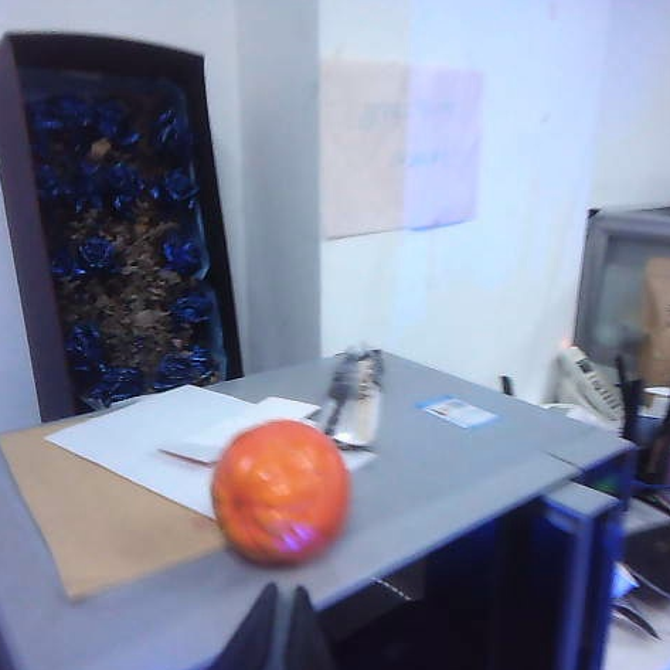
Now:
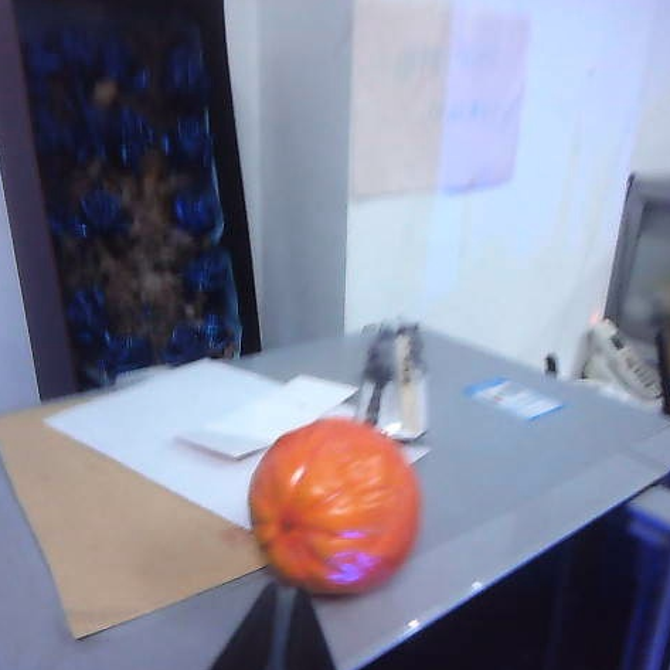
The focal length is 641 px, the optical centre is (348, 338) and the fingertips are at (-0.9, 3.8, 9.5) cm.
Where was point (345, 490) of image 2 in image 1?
[284, 473]
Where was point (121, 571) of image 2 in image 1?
[109, 551]
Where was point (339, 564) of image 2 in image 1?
[282, 535]
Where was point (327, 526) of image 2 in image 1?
[270, 503]
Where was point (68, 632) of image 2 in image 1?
[66, 595]
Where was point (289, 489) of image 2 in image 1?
[239, 474]
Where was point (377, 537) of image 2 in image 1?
[311, 512]
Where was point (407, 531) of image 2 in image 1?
[337, 509]
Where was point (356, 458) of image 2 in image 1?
[293, 447]
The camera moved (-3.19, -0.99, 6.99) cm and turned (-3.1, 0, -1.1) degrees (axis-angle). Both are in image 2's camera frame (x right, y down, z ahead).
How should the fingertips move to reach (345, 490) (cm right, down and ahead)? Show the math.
Match in image 1: (284, 473)
Lens distortion: small
With the camera's turn undone = (284, 473) rotated by (3.1, 0, 1.1) degrees = (282, 436)
Disparity in x = 282 - 345 = -63 px
Pixels from centre = 282 - 348 = -66 px
Depth = (focal length * move right - pixels from centre * move ahead) / disparity = (641 * (-3.19) - (-66) * 6.99) / (-63) = (-2044.79 - (-461.34)) / (-63) = -1583.45 / (-63) = 25.1 cm
Right of the camera = (x - centre x) * depth / focal length = (345 - 348) * 25.1 / 641 = -0.1 cm
Down from the camera = (y - centre y) * depth / focal length = (490 - 338) * 25.1 / 641 = 6.0 cm
From the fingertips = (right, down, depth) - fingertips = (-0.1, 6.0, 25.1) - (-0.9, 3.8, 9.5) = (0.8, 2.2, 15.6) cm
Between the fingers? no
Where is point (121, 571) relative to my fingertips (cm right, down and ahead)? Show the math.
Match in image 1: (109, 551)
Lens distortion: small
With the camera's turn undone = (109, 551) rotated by (3.1, 0, 1.1) degrees = (109, 509)
Disparity in y = 509 - 571 = -62 px
Pixels from centre = 509 - 338 = 171 px
Depth = (focal length * move down - pixels from centre * move ahead) / disparity = (641 * (-0.99) - 171 * 6.99) / (-62) = (-634.59 - 1195.29) / (-62) = -1829.88 / (-62) = 29.5 cm
Right of the camera ~ -10.3 cm
Down from the camera ~ 10.6 cm
From the fingertips = (right, down, depth) - fingertips = (-10.3, 10.6, 29.5) - (-0.9, 3.8, 9.5) = (-9.4, 6.8, 20.0) cm
Between the fingers? no
